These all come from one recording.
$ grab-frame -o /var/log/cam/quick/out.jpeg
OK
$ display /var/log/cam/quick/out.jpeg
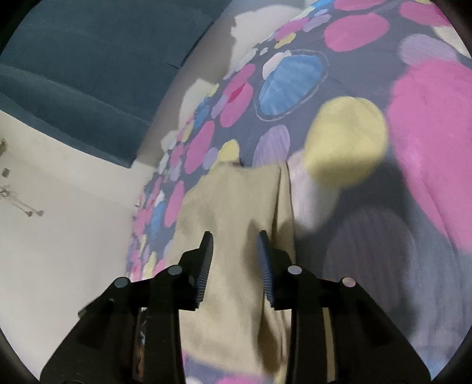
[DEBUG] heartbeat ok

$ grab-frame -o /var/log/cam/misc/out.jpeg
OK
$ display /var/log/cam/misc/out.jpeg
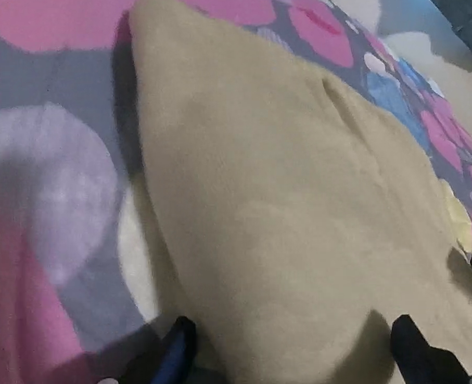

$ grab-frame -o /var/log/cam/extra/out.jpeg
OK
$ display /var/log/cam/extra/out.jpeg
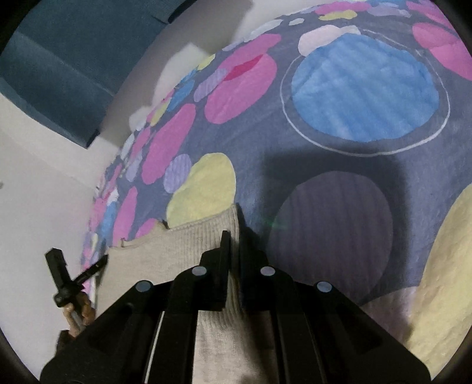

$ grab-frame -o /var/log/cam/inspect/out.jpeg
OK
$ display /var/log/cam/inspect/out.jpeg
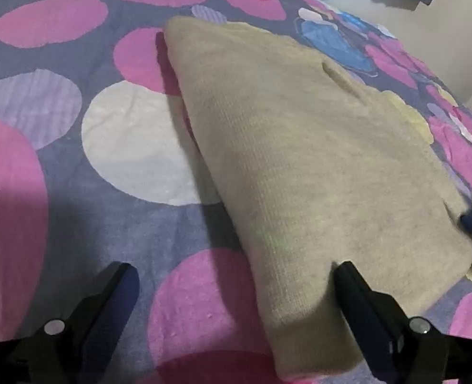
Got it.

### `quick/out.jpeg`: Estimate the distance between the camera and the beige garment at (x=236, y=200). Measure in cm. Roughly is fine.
21 cm

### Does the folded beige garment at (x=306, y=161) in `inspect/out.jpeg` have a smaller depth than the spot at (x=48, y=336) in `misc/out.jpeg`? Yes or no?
no

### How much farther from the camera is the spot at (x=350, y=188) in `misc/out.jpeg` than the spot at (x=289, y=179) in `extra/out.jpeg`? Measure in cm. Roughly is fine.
5 cm

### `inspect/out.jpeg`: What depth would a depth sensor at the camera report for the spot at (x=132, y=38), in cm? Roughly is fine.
22 cm

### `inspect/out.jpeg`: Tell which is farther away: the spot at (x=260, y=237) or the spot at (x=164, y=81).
the spot at (x=164, y=81)

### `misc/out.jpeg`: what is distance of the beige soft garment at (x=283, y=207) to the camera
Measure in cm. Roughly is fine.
12 cm

